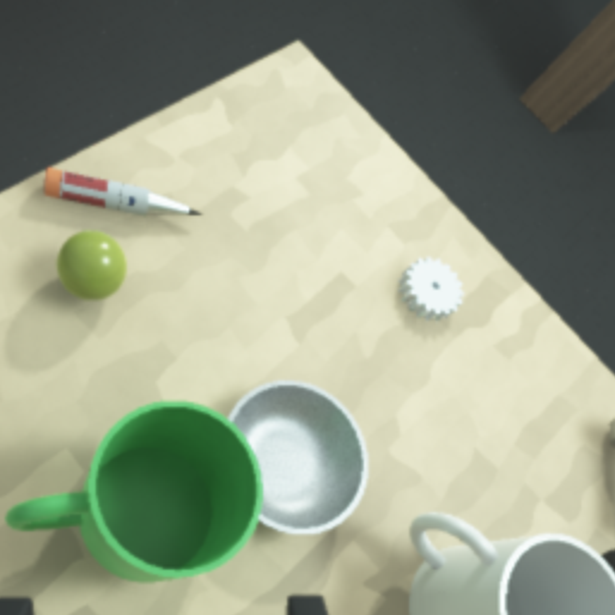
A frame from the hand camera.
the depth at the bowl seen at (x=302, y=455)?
I'd say 37.5 centimeters.
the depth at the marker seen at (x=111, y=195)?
I'd say 39.1 centimeters.
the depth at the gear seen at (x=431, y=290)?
I'd say 47.1 centimeters.
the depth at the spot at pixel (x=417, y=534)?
I'd say 35.0 centimeters.
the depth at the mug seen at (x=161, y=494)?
I'd say 32.6 centimeters.
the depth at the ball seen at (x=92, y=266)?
I'd say 33.6 centimeters.
